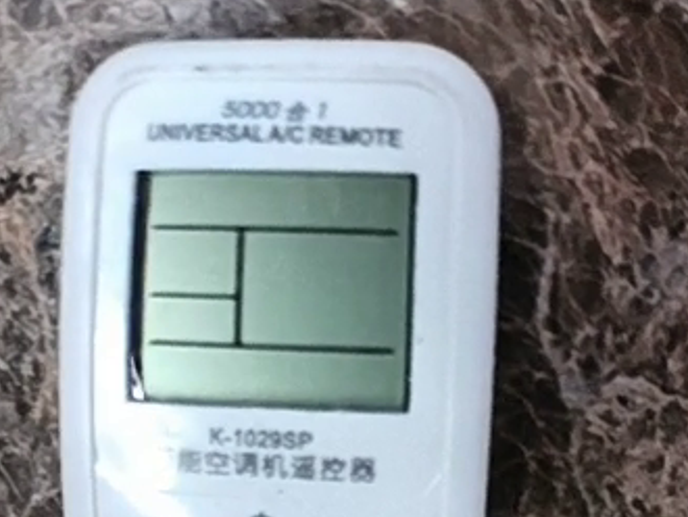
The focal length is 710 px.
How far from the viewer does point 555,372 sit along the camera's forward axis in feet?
0.309

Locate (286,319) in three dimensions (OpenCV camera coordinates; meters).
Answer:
(-0.006, 0.006, 0.073)

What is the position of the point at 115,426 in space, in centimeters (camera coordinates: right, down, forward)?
(-2.5, 1.8, 7.3)

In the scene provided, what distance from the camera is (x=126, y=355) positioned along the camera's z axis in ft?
0.240

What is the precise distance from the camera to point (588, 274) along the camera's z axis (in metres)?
0.095

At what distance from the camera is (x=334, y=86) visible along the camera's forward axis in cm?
7.6

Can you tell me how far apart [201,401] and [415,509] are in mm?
25

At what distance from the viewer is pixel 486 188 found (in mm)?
76

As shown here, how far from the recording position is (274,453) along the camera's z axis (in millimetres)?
72

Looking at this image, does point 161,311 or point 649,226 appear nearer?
point 161,311

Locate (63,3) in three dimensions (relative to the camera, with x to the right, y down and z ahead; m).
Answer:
(-0.043, -0.039, 0.099)

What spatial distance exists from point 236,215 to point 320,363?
1.8 centimetres

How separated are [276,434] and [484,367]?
0.023m

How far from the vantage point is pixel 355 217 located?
0.075m

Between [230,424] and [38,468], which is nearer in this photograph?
[230,424]

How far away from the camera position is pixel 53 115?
98mm

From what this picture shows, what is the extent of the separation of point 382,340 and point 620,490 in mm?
48

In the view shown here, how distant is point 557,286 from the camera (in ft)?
0.311

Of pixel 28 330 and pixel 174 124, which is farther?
pixel 28 330

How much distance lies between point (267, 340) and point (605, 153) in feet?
0.180
